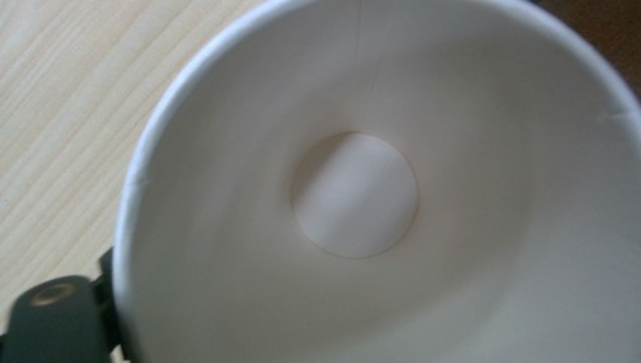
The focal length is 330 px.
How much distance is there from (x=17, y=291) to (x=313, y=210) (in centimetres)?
16.4

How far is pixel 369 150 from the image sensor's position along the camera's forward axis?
147 millimetres

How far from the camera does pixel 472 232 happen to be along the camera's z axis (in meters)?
0.087

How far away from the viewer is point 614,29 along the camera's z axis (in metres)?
0.136

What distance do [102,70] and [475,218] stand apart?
178 millimetres

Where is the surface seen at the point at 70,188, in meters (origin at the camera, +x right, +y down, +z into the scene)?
(-0.128, 0.003, 0.166)

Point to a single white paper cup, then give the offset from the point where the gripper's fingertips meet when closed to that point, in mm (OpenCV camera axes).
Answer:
(363,188), offset (10, -5, 36)

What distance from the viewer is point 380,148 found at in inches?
5.74

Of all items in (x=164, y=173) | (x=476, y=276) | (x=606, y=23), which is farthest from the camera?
(x=606, y=23)

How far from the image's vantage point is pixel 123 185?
16.4 centimetres

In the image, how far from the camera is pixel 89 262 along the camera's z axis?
0.553 ft

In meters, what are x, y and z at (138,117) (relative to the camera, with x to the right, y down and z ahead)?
(-0.090, -0.032, 0.161)

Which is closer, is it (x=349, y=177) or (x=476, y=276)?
(x=476, y=276)

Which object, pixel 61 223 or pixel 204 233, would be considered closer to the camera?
pixel 204 233

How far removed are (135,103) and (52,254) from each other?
91mm

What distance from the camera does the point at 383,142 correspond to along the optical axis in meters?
0.143

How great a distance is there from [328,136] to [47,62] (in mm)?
145

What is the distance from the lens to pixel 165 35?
0.516 ft
